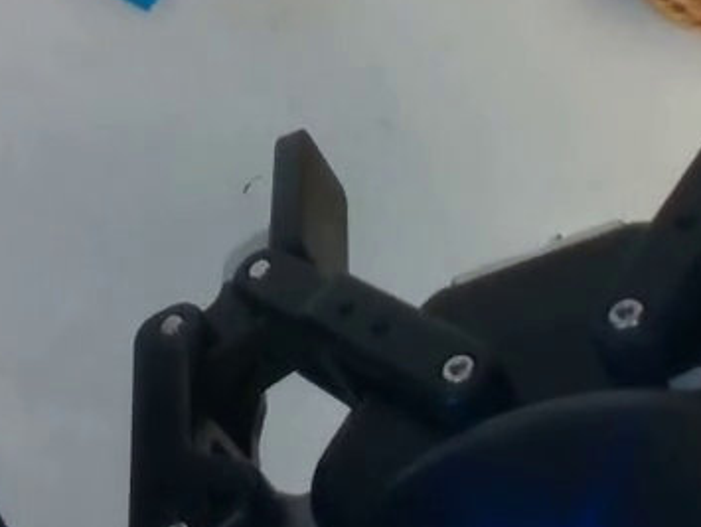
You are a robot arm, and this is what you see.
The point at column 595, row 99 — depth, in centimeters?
54.5 centimeters from the camera.
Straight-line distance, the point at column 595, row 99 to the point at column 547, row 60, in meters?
approx 0.031 meters
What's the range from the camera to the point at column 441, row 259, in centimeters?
Depth: 61.5 centimeters.
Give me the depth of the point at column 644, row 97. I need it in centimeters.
Estimated at 54.2 centimeters.
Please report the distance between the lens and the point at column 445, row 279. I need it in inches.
Roughly 24.5 inches.
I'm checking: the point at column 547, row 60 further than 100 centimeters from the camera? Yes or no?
No
